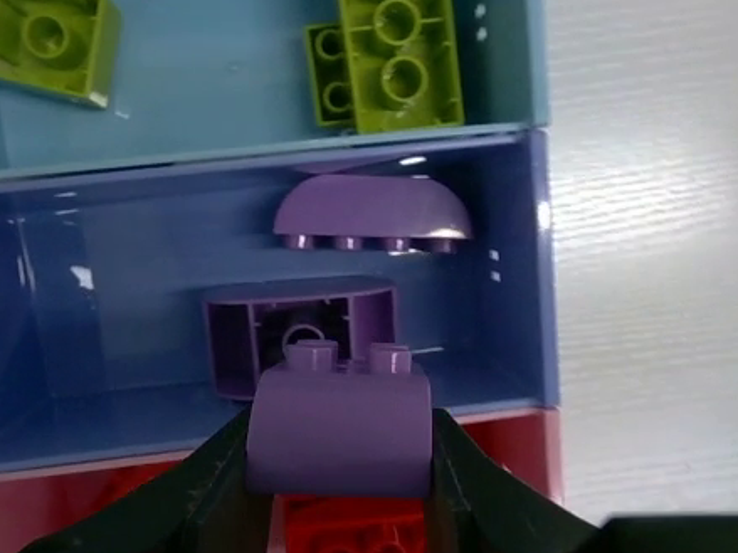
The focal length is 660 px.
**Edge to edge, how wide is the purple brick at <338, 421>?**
3.2 cm

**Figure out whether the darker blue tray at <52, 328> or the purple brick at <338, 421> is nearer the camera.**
the purple brick

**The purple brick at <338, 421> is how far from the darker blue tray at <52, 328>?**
16.2 cm

